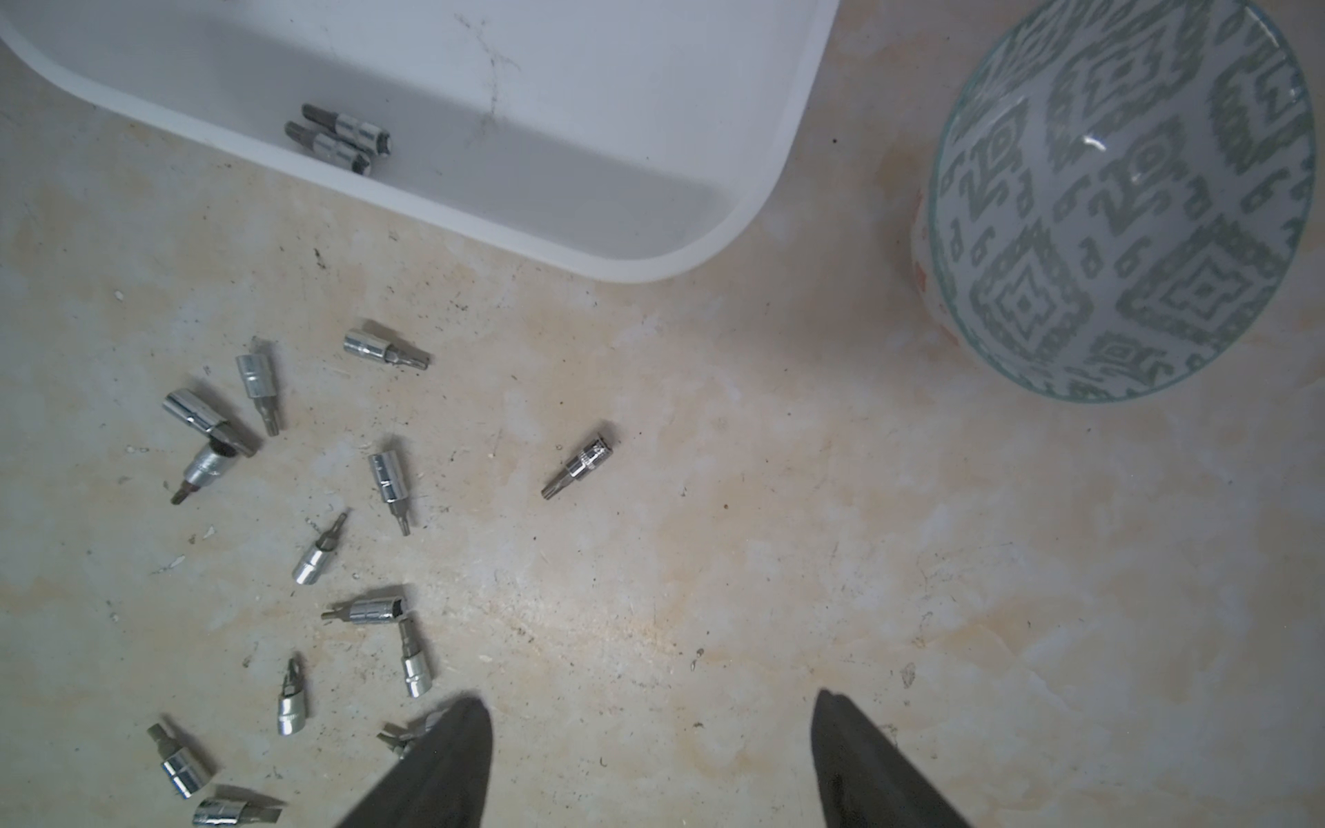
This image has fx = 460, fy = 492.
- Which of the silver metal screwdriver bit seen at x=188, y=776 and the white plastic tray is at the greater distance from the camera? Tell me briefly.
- I'd go with the silver metal screwdriver bit.
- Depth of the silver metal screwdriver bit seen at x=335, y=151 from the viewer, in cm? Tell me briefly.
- Around 18.9 centimetres.
